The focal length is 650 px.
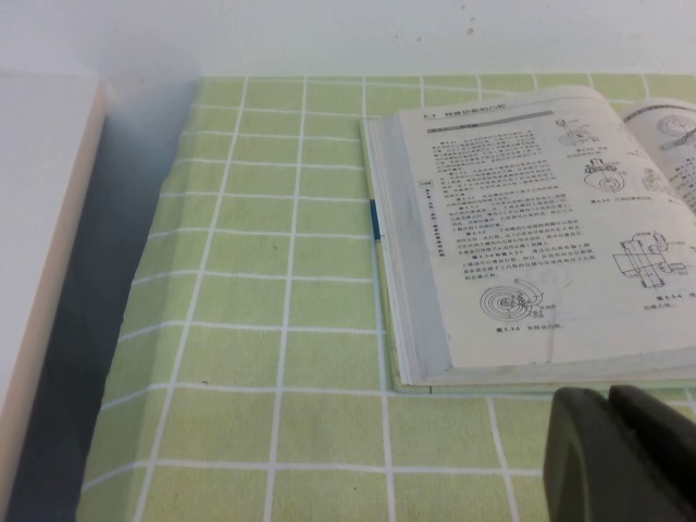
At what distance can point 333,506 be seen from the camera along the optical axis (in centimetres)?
26.2

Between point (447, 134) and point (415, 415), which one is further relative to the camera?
point (447, 134)

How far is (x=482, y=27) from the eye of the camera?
0.542 meters

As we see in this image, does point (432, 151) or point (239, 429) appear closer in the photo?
point (239, 429)

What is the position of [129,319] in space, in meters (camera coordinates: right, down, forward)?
(-0.109, 0.024, 0.335)

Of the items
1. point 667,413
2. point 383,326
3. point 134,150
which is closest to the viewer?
point 667,413

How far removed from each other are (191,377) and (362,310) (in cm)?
9.5

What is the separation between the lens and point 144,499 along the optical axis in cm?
25.9

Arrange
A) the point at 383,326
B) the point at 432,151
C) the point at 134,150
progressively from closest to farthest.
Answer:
the point at 383,326, the point at 432,151, the point at 134,150

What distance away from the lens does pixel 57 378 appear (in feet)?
2.261

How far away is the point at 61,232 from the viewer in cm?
38.8

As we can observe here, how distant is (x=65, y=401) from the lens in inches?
27.40

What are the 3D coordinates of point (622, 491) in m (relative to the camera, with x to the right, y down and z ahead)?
(0.032, 0.026, 0.077)

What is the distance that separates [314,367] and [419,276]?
8.3 cm

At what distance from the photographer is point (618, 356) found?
304mm

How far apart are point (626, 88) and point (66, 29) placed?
45.6cm

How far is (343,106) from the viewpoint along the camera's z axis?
52.4 centimetres

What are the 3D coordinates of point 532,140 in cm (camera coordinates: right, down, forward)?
(12.7, -8.8, 44.6)

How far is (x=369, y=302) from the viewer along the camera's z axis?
1.159 feet

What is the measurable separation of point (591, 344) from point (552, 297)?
0.033 metres

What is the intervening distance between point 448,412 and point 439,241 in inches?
4.45

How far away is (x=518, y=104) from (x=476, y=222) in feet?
0.487

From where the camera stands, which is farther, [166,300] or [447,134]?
[447,134]
